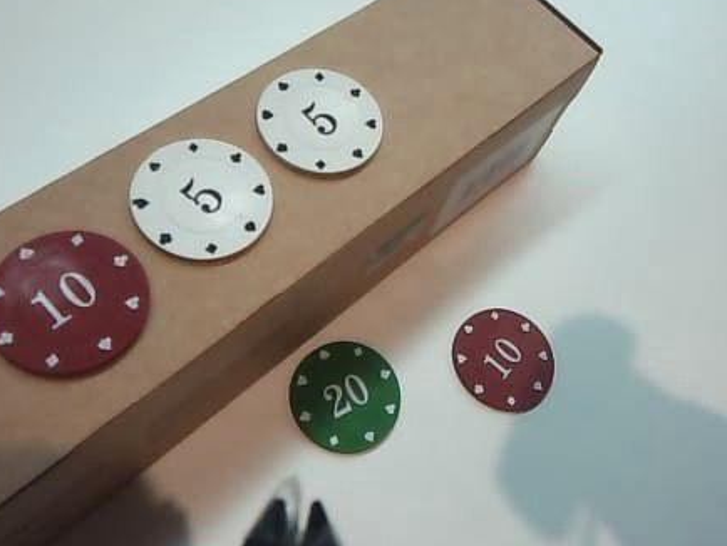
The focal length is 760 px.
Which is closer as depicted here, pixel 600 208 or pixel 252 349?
pixel 252 349

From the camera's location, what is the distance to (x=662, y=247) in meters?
0.319

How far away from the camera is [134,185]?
20.7 cm

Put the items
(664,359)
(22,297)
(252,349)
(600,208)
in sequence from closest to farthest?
1. (22,297)
2. (252,349)
3. (664,359)
4. (600,208)

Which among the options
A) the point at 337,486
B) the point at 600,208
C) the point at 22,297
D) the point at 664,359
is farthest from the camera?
the point at 600,208

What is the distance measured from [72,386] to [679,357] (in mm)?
223

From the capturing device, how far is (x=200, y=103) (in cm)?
22.5

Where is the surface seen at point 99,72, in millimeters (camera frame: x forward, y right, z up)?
(300, -105, 80)

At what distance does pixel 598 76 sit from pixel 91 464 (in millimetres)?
276

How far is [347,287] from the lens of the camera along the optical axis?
0.254m

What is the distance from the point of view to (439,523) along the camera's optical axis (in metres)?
0.255

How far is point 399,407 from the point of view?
26.8 cm

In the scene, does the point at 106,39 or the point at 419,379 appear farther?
the point at 106,39

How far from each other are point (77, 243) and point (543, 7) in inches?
7.08

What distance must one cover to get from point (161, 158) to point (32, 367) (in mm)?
65

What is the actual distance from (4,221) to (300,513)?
0.126 metres

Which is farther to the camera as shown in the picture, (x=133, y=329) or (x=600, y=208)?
(x=600, y=208)

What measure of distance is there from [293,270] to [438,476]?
97mm

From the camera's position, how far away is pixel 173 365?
19.2cm

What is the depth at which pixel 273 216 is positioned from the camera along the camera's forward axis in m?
0.214

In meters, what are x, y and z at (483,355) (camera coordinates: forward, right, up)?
(0.281, 0.044, -0.030)

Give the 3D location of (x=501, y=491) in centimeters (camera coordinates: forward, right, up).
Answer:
(26.3, 4.7, -7.4)

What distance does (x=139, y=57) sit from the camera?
0.306 metres
